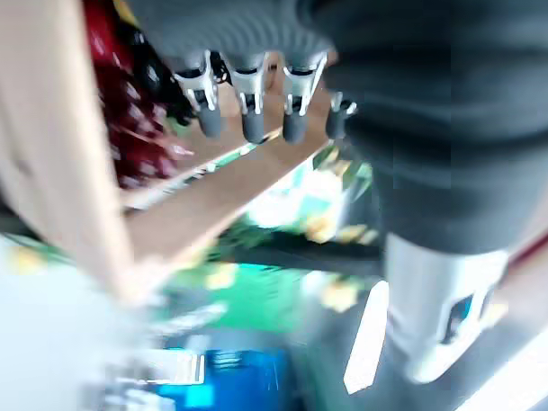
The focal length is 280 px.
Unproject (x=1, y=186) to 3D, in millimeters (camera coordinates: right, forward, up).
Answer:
(-185, 198, 13)

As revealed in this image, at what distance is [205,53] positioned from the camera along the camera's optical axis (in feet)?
0.48

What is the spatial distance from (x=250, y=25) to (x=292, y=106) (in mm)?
113

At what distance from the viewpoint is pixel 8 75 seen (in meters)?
0.12

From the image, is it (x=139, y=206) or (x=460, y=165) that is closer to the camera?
(x=460, y=165)

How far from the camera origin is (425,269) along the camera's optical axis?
121mm

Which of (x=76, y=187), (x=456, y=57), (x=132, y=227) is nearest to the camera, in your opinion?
(x=456, y=57)

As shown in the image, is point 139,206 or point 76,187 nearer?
point 76,187

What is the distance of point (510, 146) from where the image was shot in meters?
0.08

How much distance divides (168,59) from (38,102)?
0.192 ft

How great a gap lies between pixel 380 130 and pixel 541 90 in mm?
40

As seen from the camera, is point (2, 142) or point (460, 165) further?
point (2, 142)

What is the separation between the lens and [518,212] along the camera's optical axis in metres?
0.09

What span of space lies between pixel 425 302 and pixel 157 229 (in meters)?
0.20

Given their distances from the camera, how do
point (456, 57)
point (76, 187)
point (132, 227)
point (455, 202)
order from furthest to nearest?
1. point (132, 227)
2. point (76, 187)
3. point (455, 202)
4. point (456, 57)

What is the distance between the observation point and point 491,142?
77mm

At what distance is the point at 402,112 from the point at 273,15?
0.160 ft

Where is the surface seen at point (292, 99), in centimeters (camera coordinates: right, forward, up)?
(1.3, 19.6, 7.2)

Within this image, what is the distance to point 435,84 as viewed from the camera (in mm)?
72

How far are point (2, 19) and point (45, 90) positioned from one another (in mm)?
25

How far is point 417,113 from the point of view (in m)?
0.08

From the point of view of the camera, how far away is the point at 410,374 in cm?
17.7

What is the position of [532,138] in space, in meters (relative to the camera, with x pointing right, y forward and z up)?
(0.070, 0.075, 0.018)
